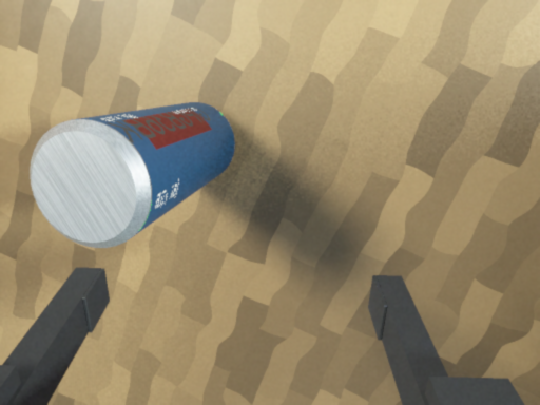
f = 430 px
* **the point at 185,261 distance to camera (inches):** 12.7
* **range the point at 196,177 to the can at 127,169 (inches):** 2.4
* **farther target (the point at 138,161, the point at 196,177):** point at 196,177
